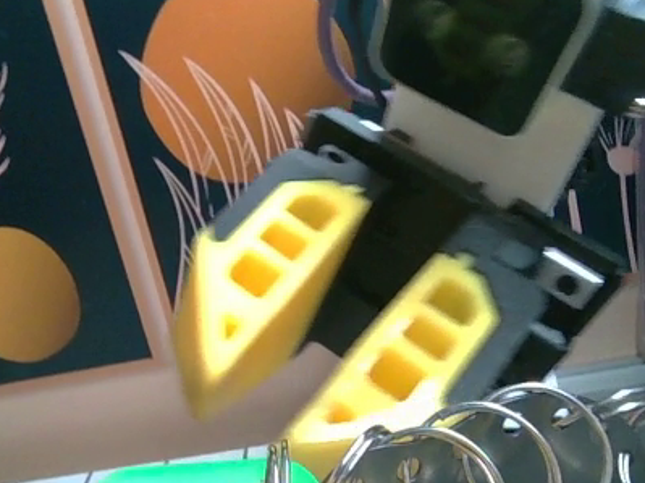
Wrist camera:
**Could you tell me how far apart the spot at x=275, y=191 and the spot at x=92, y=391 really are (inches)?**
28.8 in

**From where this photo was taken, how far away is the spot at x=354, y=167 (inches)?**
7.0 in

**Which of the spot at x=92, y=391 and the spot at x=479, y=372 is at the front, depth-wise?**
the spot at x=479, y=372

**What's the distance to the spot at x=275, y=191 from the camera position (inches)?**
6.3 in

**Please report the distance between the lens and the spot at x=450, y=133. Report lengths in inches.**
7.7 in

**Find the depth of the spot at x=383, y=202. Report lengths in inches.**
7.2 in

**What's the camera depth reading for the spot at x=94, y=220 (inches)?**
29.3 in

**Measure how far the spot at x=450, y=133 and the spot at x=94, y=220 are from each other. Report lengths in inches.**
24.8 in

